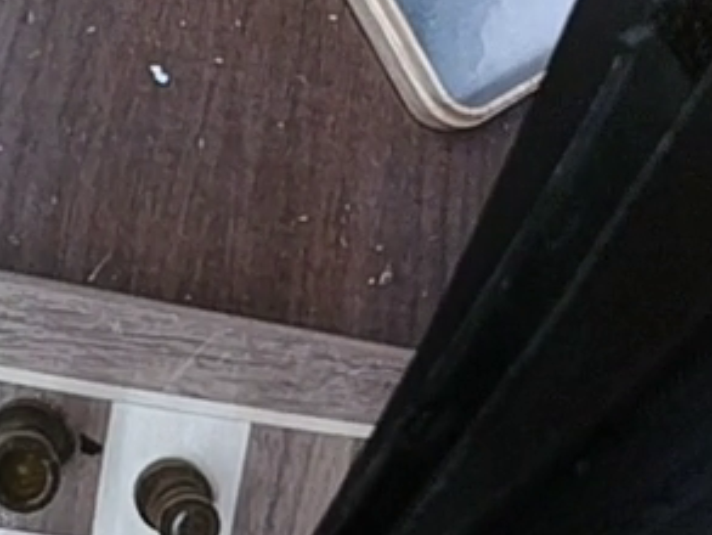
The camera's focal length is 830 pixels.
[request] Distance of the spot at pixel (x=122, y=40) from the lens in cm?
[reply] 18.7 cm
[request] Would you say the spot at pixel (x=130, y=93) is behind the spot at pixel (x=100, y=341), depth-wise, from the camera's view?
[reply] yes
[request] Is the spot at pixel (x=258, y=460) less than 40 cm out from the lens?
[reply] yes
[request] Ranking the spot at pixel (x=251, y=200) and the spot at pixel (x=130, y=531) by distance from the camera, which comes out farther?
[reply] the spot at pixel (x=251, y=200)
[request] Let me check the distance from the spot at pixel (x=122, y=40) to the spot at pixel (x=251, y=200). Report lengths in cm.
[reply] 5.0 cm
[request] Camera-to-spot at pixel (x=130, y=159) range in cm?
[reply] 18.8 cm
